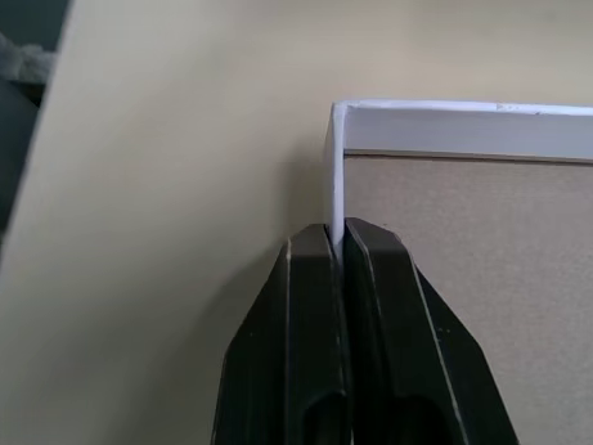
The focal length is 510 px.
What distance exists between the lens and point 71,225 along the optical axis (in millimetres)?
112

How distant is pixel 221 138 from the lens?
4.84 inches

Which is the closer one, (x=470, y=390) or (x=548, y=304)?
(x=470, y=390)

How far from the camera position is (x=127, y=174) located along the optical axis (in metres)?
0.117

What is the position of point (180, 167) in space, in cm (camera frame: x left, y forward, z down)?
(2.7, 11.9, -1.3)

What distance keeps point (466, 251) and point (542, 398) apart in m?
0.033

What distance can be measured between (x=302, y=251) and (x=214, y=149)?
5.2 cm

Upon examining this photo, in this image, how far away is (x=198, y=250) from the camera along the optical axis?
0.114 meters

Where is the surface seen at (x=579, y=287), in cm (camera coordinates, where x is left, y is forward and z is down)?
(-6.2, 11.0, 1.4)

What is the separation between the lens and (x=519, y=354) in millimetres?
105

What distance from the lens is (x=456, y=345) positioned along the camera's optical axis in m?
0.064

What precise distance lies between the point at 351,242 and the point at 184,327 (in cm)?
4.5

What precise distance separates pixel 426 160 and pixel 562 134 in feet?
0.096

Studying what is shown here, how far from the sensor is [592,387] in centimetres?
10.3

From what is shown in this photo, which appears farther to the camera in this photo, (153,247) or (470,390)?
(153,247)

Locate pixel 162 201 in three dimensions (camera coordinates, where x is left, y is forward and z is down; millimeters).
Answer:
(31, 117, -5)

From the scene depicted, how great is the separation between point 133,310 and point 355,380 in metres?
0.057

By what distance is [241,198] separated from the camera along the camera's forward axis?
4.64 inches

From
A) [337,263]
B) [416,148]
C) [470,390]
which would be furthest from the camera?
[416,148]

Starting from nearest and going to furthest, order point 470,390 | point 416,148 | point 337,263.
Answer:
point 470,390
point 337,263
point 416,148

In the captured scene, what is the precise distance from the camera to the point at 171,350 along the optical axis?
0.341 feet

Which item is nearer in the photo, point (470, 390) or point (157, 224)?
point (470, 390)
